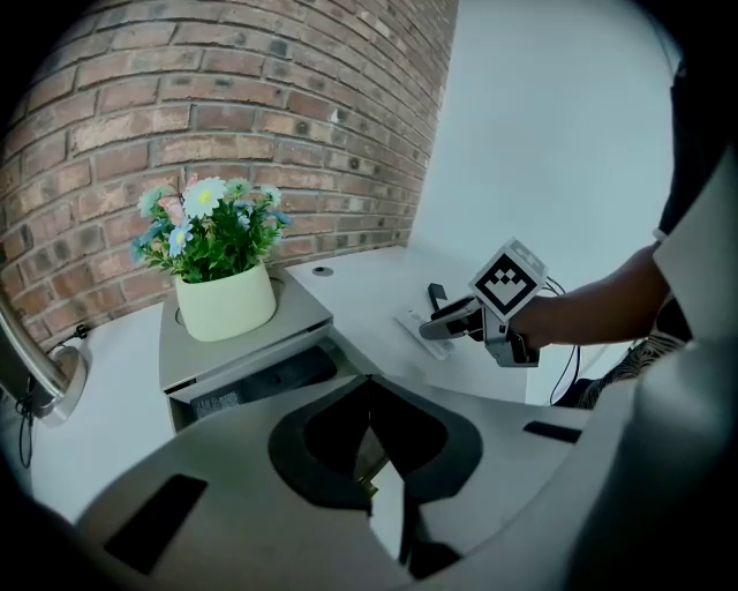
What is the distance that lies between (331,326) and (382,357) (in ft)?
0.31

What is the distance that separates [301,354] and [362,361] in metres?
0.08

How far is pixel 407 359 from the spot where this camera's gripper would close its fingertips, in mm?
184

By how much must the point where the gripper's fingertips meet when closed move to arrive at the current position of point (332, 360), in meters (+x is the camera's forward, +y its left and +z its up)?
(0.115, 0.055, -0.040)

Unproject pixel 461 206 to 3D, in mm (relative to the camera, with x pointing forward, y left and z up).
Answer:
(661, -410, 375)

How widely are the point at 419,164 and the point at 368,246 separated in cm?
42.7

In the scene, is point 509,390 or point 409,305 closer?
point 509,390

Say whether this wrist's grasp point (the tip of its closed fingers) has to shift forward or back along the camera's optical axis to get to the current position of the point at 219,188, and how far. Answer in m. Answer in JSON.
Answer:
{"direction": "back", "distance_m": 0.018}

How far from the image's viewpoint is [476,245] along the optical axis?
674mm

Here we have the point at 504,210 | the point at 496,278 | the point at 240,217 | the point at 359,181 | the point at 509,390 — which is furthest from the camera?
the point at 504,210

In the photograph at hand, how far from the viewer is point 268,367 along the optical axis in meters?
0.19

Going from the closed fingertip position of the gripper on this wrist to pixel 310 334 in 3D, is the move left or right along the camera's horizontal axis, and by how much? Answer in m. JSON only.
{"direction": "left", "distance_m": 0.087}

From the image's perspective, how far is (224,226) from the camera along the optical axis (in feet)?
0.43

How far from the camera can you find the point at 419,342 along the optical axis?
1.026 feet

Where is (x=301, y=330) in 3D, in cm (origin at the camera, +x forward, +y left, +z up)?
(22.3, 8.9, -5.2)

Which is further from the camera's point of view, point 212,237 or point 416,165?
point 416,165

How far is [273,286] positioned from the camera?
286mm

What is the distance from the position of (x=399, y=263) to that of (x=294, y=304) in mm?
446

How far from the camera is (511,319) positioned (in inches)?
6.75

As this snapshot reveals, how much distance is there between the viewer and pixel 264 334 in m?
0.20

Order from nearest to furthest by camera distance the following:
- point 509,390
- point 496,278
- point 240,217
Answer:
point 240,217, point 496,278, point 509,390

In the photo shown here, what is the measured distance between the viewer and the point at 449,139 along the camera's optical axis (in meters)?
0.58

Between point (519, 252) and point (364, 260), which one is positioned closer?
point (519, 252)

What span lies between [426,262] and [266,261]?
22.99 inches

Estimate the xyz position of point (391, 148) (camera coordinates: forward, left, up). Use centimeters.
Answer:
(49.1, -8.1, 48.8)

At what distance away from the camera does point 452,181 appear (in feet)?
2.12

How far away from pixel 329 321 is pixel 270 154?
36.4cm
